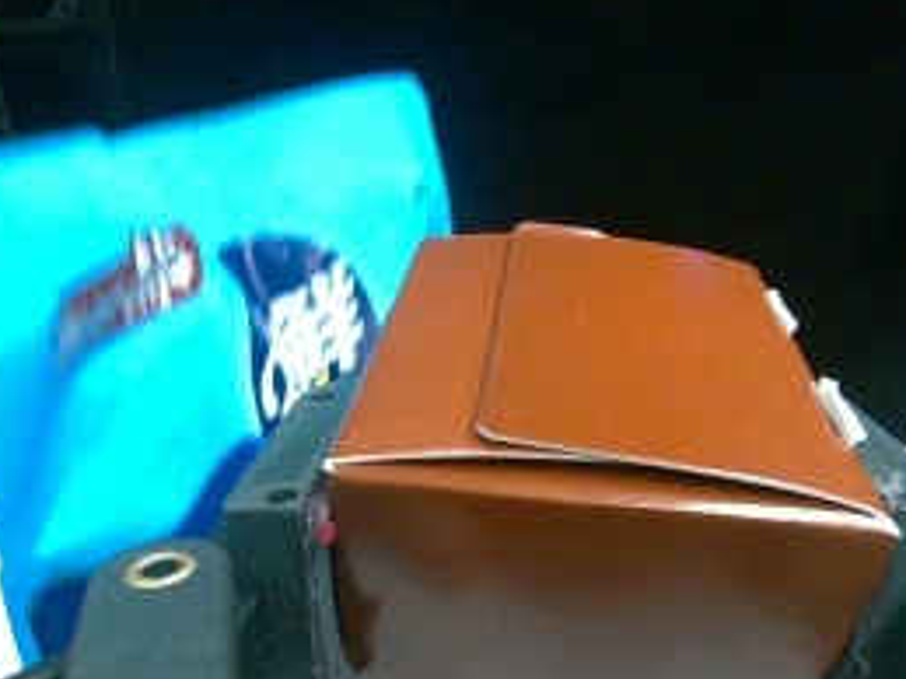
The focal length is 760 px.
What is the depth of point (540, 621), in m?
0.078
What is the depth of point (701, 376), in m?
0.090
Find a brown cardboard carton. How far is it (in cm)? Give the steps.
Location: (620, 530)
Edges: (341, 531), (890, 523)
Apparent size = sqrt((890 - 341)**2 + (531 - 523)**2) = 549 px
Real size ~ 5.2 cm
Depth = focal length * real size / apparent size = 760 * 5.2 / 549 = 7.2 cm
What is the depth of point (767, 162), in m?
0.979
